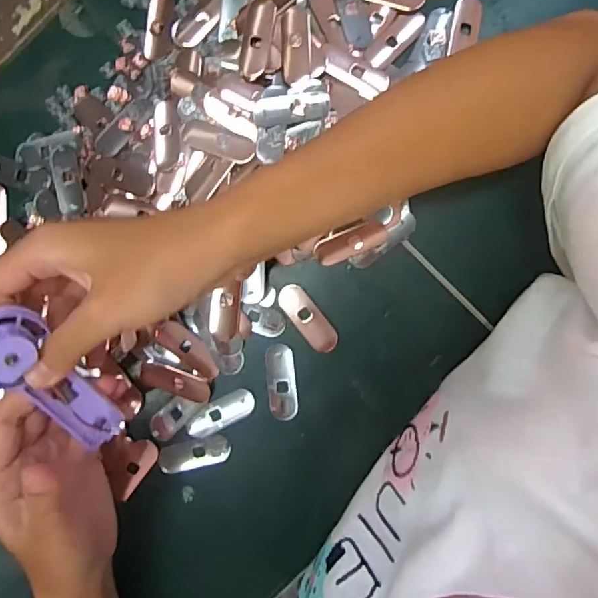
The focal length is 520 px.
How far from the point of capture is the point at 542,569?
0.205m

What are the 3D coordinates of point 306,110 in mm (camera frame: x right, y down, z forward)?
(5, -122, 326)

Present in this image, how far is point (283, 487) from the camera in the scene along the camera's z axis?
368 mm

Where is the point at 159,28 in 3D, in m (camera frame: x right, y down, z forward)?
(-0.096, -0.186, 0.337)

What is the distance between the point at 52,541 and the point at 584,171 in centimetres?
31.3

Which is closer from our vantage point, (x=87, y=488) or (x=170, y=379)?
(x=87, y=488)

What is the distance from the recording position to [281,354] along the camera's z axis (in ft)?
1.168

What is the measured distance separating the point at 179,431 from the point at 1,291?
161 millimetres

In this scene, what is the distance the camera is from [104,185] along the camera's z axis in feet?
1.126

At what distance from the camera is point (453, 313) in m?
0.349

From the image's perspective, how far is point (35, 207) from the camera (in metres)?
0.355

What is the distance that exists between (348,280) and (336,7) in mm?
182

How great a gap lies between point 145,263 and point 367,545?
203 millimetres

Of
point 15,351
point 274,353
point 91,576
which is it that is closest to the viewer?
point 15,351

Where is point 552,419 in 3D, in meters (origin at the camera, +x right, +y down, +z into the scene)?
(0.112, 0.052, 0.241)

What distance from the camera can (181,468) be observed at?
0.364m

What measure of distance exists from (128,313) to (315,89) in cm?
19.2

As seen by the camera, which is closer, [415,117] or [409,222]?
[415,117]

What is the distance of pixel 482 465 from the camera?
0.819 feet

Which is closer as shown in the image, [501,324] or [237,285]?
[501,324]

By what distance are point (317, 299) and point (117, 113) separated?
0.186m

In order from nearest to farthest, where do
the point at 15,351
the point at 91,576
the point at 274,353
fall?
the point at 15,351 → the point at 91,576 → the point at 274,353

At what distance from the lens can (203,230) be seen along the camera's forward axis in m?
0.236
